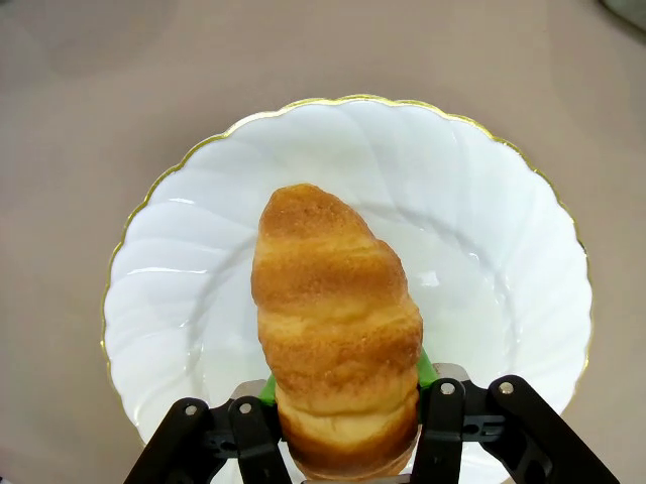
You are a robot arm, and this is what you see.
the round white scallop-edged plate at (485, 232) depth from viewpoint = 13.1 cm.
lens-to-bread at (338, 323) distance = 10.2 cm.
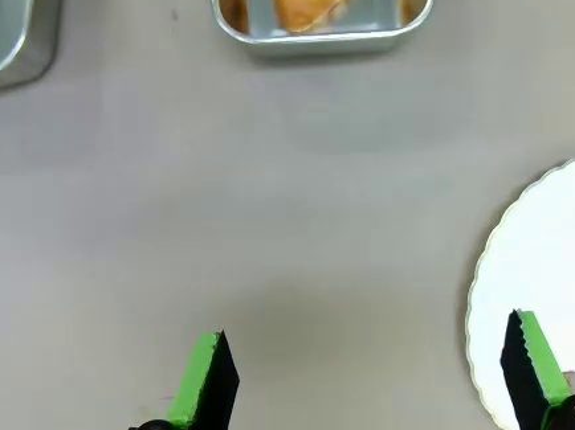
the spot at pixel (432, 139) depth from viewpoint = 30.2 cm.
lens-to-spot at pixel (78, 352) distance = 32.4 cm.
